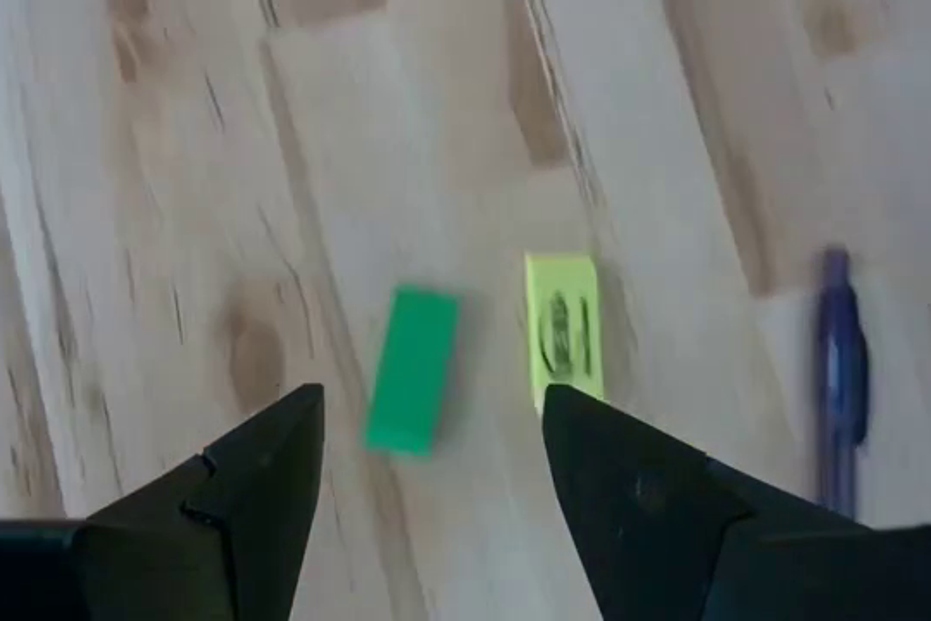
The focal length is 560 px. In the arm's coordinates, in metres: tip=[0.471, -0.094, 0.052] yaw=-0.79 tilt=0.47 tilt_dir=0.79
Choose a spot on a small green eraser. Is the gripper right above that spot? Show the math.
Small green eraser: at (402, 416)
Spot straight below the gripper: (430, 403)
Gap right in the picture ~ -0.008 m
Gap up in the picture ~ -0.004 m
Picture right, in the arm's axes = (cos(yaw), sin(yaw)) = (cos(-0.79), sin(-0.79)) = (0.704, -0.710)
Picture up, in the arm's axes = (-sin(yaw), cos(yaw)) = (0.710, 0.704)
Move = gap right * picture right + gap up * picture up = -0.008 * (0.704, -0.710) + (-0.004) * (0.710, 0.704) = (-0.008, 0.003) m
New position = tip + move = (0.471, -0.094) + (-0.008, 0.003) = (0.463, -0.091) m
Distance to move = sqrt((-0.008)**2 + 0.003**2) = 0.009 m
Lined up (within 0.02 m)? 0.009 < 0.02, so yes
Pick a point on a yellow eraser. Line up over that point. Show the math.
Yellow eraser: at (564, 294)
Spot straight below the gripper: (430, 403)
Gap right in the picture ~ 0.042 m
Gap up in the picture ~ 0.032 m
Picture right, in the arm's axes = (cos(yaw), sin(yaw)) = (cos(-0.79), sin(-0.79)) = (0.704, -0.710)
Picture up, in the arm's axes = (-sin(yaw), cos(yaw)) = (0.710, 0.704)
Move = gap right * picture right + gap up * picture up = 0.042 * (0.704, -0.710) + 0.032 * (0.710, 0.704) = (0.052, -0.007) m
New position = tip + move = (0.471, -0.094) + (0.052, -0.007) = (0.523, -0.101) m
Distance to move = sqrt(0.052**2 + (-0.007)**2) = 0.052 m
Lined up before moving (within 0.02 m)? 0.052 >= 0.02, so no
